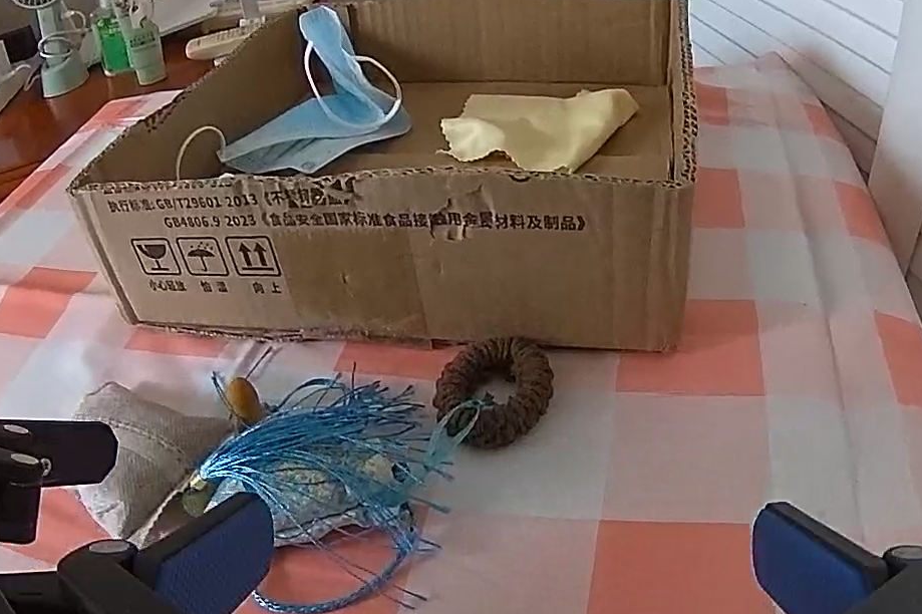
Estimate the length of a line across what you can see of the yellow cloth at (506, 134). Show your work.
Actual span ≈ 9.2 cm
Opposite edges: (445, 137), (617, 130)
Span in the image = √((617 − 445)² + (137 − 130)²) = 172 px
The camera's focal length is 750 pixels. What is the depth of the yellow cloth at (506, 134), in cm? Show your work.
Depth = focal length × actual span / span in the image = 750 × 9.2 / 172 = 40.1 cm
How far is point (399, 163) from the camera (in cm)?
38.1
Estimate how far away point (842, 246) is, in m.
0.335
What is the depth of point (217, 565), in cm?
10.7
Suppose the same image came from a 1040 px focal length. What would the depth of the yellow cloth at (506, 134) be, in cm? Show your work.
Depth = focal length × actual span / span in the image = 1040 × 9.2 / 172 = 55.6 cm
